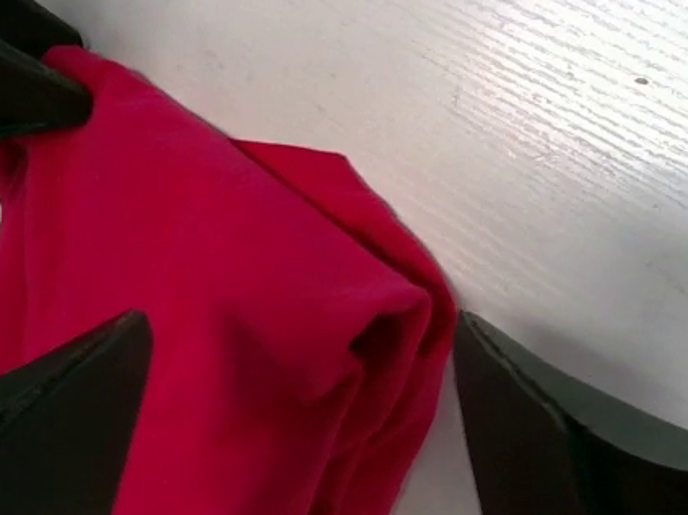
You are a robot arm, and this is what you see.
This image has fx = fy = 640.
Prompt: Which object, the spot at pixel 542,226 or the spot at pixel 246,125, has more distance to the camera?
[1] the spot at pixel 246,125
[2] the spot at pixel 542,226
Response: [1]

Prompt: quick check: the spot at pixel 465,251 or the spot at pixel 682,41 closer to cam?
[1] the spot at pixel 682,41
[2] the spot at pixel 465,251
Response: [1]

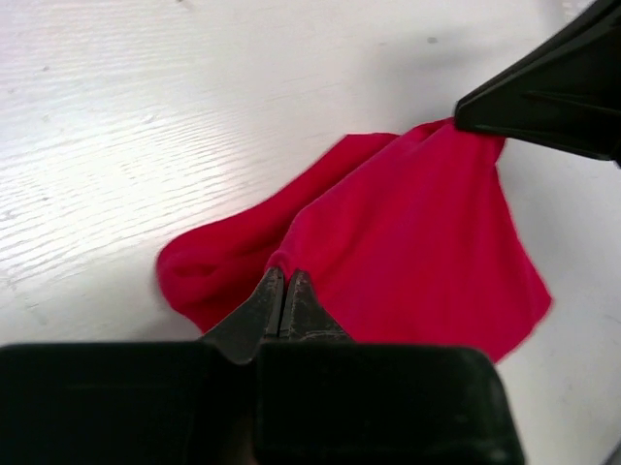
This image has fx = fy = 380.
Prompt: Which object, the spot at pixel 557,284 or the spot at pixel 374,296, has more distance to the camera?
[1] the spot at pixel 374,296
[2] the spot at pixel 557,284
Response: [2]

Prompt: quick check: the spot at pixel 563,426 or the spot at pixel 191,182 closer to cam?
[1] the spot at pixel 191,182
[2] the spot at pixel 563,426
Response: [1]

